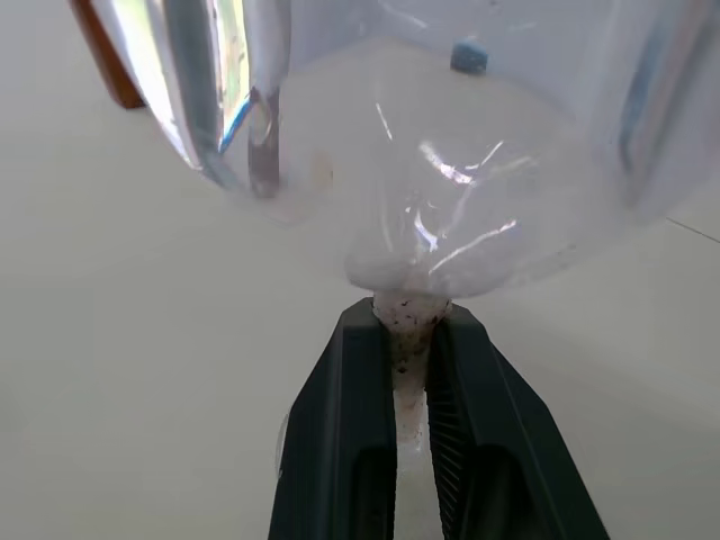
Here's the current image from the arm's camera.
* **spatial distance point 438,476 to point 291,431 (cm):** 3.0
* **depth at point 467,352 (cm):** 7.2
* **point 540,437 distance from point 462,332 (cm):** 2.0
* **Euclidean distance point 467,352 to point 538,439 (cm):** 1.6
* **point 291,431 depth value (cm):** 6.4
